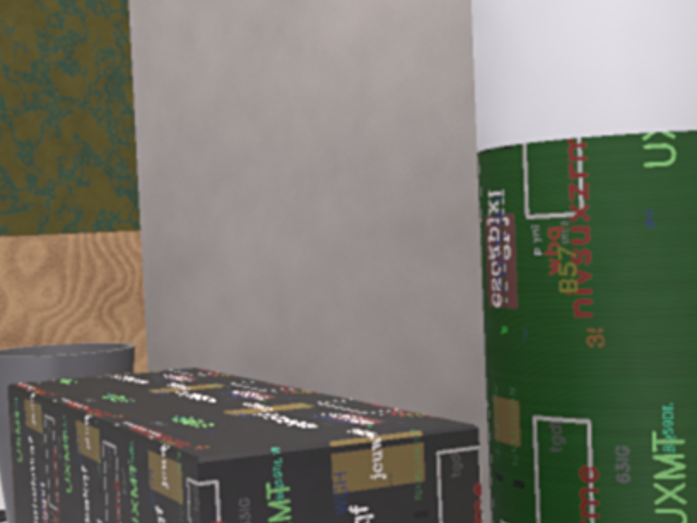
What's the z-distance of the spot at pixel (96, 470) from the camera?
300 mm.
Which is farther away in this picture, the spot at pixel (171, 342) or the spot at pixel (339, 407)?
The spot at pixel (171, 342).
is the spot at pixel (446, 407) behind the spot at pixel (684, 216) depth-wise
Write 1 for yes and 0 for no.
1
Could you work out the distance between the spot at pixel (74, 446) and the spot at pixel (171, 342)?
222 mm.
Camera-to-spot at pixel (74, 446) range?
317 mm.
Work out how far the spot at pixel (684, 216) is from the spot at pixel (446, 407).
153 mm.
